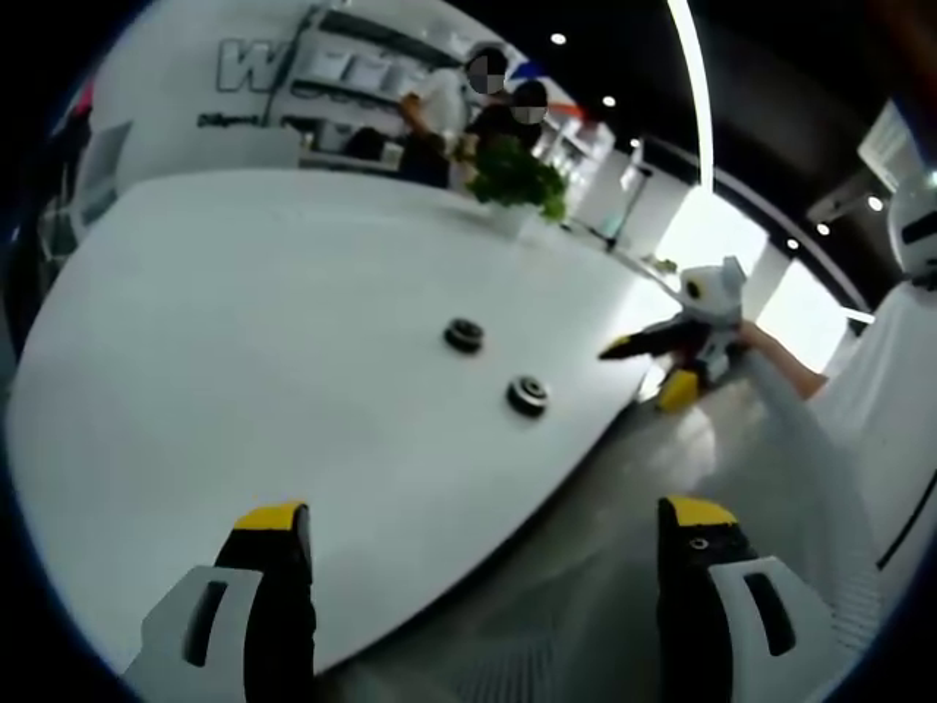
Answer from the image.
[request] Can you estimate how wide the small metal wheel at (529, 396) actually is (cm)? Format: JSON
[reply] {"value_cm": 3.9}
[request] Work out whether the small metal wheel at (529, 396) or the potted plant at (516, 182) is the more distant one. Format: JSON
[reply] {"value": "potted plant"}
